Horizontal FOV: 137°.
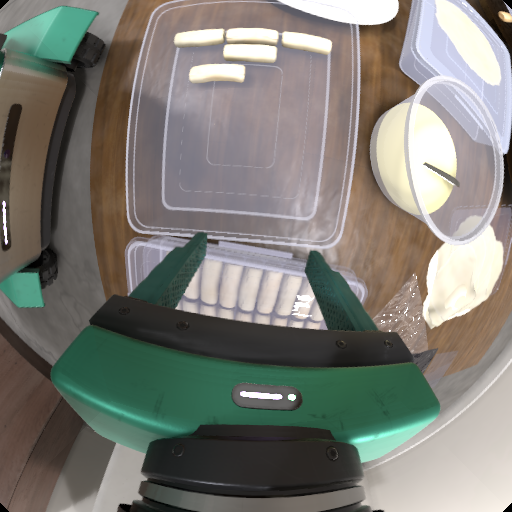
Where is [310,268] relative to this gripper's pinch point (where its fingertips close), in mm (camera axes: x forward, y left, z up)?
(-14, -49, -15)

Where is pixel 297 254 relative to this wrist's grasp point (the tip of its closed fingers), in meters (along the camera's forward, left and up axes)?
(0.124, -0.064, -0.001)

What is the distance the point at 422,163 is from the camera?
24.0 cm

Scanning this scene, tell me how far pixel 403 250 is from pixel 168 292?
0.38 meters

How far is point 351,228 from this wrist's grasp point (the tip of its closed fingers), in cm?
18.7

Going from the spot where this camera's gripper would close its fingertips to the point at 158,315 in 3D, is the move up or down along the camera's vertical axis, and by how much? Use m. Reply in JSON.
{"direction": "down", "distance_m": 0.025}

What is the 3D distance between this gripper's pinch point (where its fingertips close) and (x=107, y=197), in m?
0.29

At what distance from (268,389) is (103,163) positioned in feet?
1.30

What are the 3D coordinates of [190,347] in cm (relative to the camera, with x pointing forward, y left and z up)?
(6.1, 2.1, -2.9)

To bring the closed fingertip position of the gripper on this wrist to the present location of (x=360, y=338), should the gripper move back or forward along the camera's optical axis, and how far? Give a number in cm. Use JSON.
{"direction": "back", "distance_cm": 13.2}

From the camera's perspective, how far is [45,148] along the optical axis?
0.606 feet

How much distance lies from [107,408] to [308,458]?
48mm

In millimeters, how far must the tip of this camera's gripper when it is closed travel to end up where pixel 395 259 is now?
280

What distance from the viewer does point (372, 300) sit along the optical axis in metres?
0.36

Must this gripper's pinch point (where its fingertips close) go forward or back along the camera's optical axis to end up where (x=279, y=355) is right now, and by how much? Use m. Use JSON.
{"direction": "back", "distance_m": 0.144}

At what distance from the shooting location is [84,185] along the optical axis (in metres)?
0.29

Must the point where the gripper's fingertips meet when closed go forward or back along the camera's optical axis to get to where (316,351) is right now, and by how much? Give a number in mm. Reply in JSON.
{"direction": "back", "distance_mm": 141}

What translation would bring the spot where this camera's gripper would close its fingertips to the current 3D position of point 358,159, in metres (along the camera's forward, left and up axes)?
(0.063, -0.151, 0.140)

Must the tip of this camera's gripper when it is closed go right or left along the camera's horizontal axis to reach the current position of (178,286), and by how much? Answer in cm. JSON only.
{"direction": "left", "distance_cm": 5.0}

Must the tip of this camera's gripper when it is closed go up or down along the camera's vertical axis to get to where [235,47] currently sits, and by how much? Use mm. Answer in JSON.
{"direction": "up", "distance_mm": 277}
